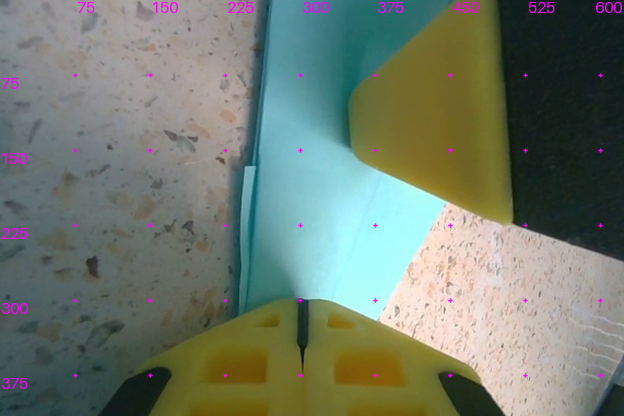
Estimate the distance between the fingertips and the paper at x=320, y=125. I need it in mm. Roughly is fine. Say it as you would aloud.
Forty-four millimetres.
